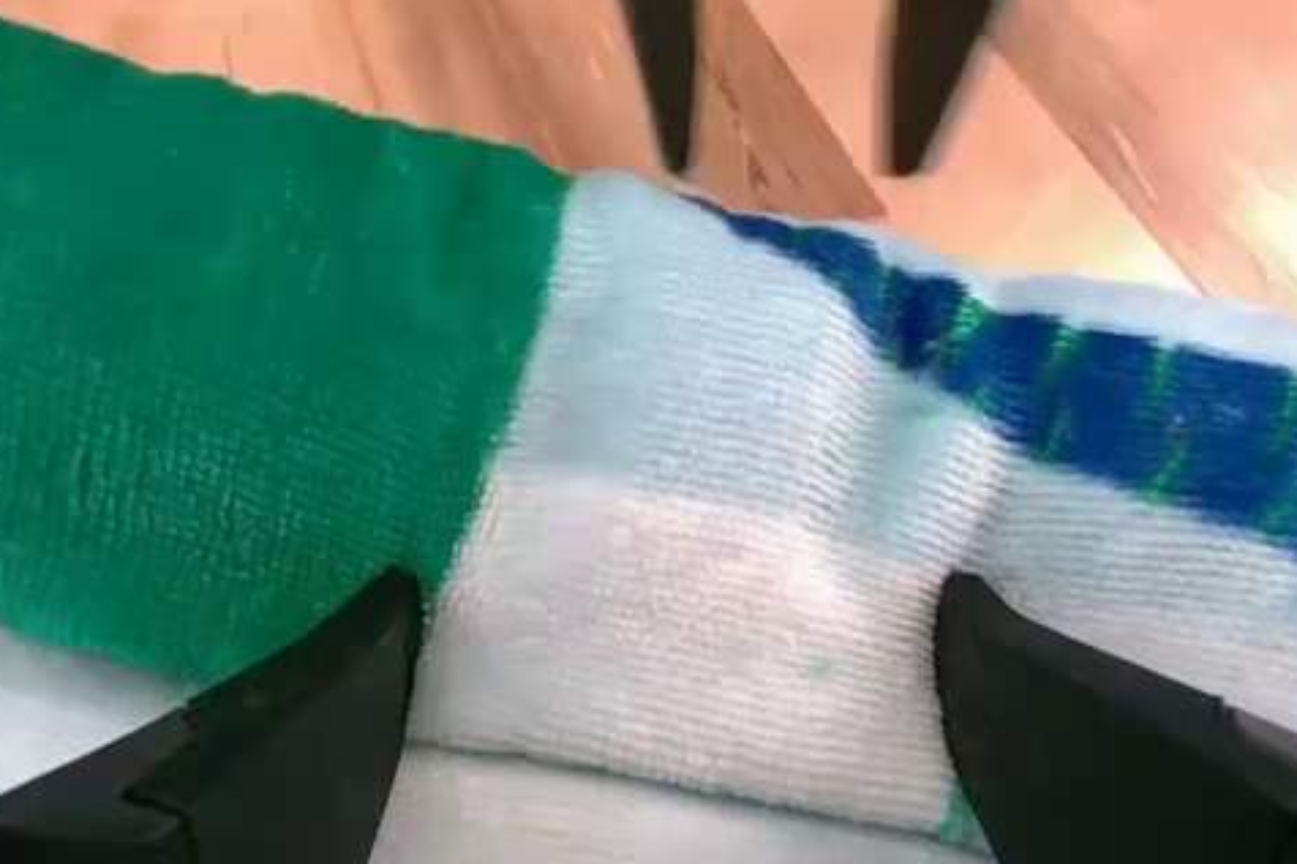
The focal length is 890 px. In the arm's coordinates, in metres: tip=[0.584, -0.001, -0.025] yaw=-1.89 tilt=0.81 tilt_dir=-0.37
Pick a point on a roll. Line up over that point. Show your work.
Roll: pixel (671, 592)
Going straight down, the gripper lands at: (680, 644)
Error right in the picture ~ -0.002 m
Error up in the picture ~ 0.005 m
Picture right, in the arm's axes = (cos(yaw), sin(yaw)) = (cos(-1.89), sin(-1.89)) = (-0.314, -0.949)
Picture up, in the arm's axes = (-sin(yaw), cos(yaw)) = (0.949, -0.314)
Move = error right * picture right + error up * picture up = -0.002 * (-0.314, -0.949) + 0.005 * (0.949, -0.314) = (0.005, 0.000) m
Target = tip + move = (0.584, -0.001) + (0.005, 0.000) = (0.589, -0.001) m
Length of the move = sqrt(0.005**2 + 0.000**2) = 0.005 m
Lined up to begin with (within 0.02 m)? 0.005 < 0.02, so yes
